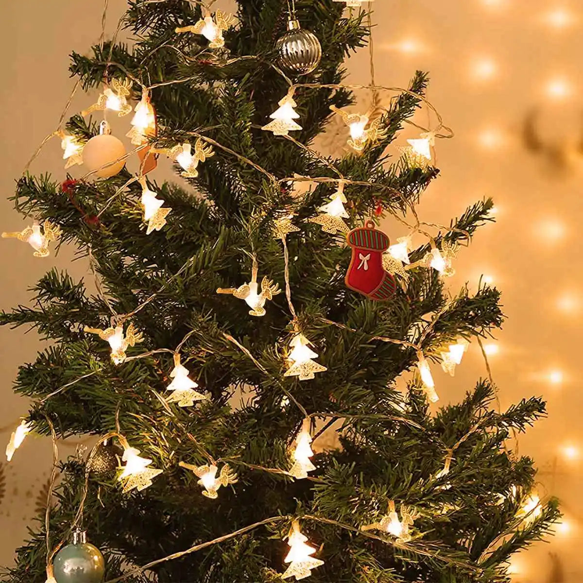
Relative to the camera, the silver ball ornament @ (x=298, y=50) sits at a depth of 1411 millimeters.
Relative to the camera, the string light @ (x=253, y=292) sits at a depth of 1373 millimeters.
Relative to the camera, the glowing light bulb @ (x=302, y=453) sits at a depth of 1380 millimeters.
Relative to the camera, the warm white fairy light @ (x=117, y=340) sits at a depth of 1378 millimeters.
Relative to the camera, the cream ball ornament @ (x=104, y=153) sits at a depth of 1448 millimeters.
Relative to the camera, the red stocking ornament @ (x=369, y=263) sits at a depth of 1449 millimeters.
